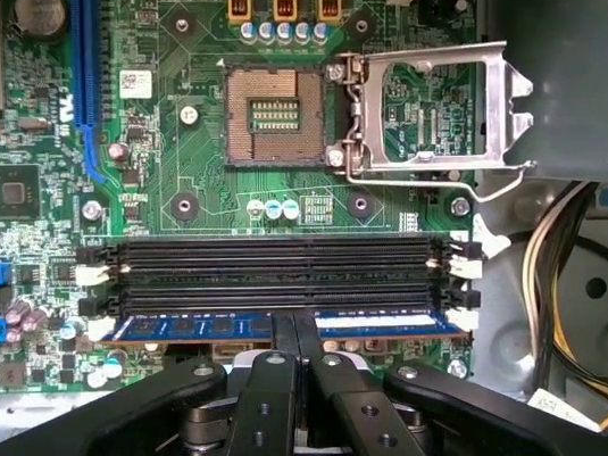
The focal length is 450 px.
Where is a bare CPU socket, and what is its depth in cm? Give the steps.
Pixel: (273, 115)
Opposite edges: (275, 68), (275, 164)
Size in pixels = 164 − 68 = 96 px
True size ≈ 3.9 cm
Distance = focal length × true size ÷ size in pixels = 450 × 3.9 ÷ 96 = 18.3 cm
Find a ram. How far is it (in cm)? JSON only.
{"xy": [183, 326], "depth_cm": 18.0}
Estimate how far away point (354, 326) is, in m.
0.178
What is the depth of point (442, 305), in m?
0.184
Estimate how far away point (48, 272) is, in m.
0.190
